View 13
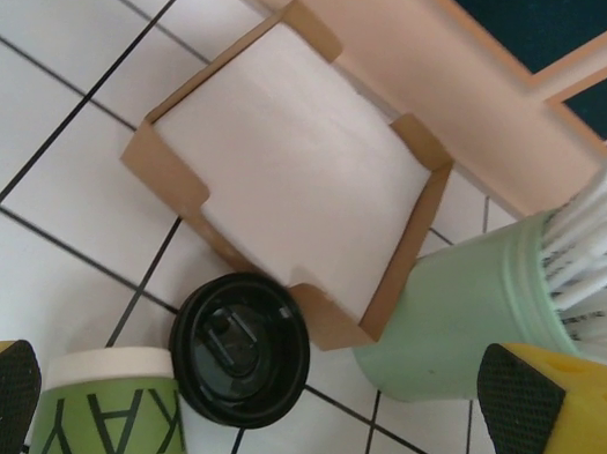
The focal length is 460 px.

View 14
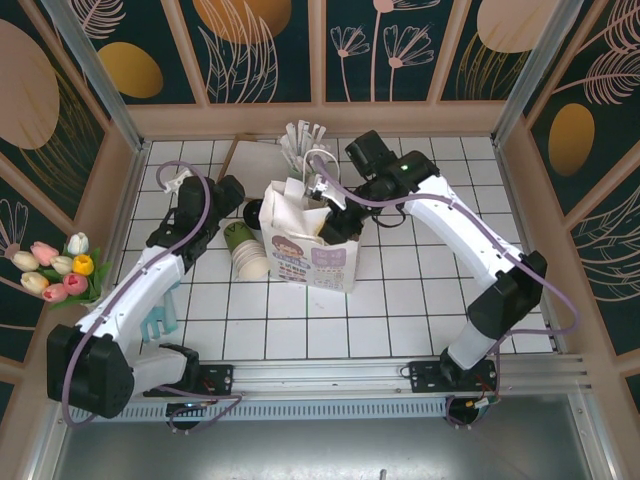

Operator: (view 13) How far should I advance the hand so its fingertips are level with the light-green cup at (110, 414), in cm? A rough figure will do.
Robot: 6 cm
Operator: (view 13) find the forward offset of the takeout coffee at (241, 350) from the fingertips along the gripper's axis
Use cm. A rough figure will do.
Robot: 15 cm
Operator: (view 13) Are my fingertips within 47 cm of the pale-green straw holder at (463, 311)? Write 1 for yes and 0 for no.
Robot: 1
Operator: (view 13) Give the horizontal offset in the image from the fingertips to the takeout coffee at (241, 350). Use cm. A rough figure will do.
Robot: 1 cm to the left
